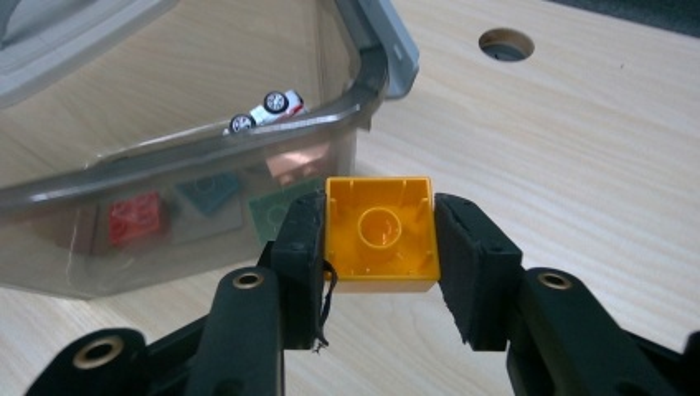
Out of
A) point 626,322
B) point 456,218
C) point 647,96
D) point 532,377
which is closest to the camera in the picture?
point 532,377

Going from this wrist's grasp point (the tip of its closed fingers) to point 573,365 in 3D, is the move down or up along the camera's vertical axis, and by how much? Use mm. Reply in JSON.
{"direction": "down", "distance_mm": 17}

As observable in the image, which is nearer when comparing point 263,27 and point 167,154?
point 167,154

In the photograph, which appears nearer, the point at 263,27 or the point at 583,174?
the point at 583,174

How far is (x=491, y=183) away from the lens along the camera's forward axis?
0.842ft

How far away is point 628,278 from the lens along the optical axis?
21.7 centimetres

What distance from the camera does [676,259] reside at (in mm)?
221

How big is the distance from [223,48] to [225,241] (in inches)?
9.25

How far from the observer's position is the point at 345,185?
10.9 cm

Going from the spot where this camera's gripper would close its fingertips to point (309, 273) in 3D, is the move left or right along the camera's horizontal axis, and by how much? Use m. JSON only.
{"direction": "left", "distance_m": 0.017}

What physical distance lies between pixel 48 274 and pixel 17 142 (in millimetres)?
118

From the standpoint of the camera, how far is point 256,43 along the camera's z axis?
0.352 meters

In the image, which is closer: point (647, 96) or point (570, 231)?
point (570, 231)

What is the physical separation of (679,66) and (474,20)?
17.7 centimetres

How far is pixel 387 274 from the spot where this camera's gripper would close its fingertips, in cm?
2.1

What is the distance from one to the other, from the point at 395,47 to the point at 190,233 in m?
0.137

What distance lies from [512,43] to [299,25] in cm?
21.0

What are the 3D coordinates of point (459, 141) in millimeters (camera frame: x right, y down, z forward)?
(86, -44, 278)

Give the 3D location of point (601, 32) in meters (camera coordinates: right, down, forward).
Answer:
(0.237, -0.156, 0.334)

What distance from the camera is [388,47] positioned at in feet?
0.583

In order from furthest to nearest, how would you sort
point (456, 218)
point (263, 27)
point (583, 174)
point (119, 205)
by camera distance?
point (263, 27)
point (583, 174)
point (119, 205)
point (456, 218)

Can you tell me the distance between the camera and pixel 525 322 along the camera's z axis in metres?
0.067

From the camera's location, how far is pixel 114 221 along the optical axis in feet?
0.494

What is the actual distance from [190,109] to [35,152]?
0.112m

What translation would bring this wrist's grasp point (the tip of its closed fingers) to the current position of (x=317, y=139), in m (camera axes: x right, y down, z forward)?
(-0.020, -0.027, 0.014)

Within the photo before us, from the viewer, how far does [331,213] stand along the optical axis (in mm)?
108

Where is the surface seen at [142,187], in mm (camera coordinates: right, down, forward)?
(-70, -4, 121)
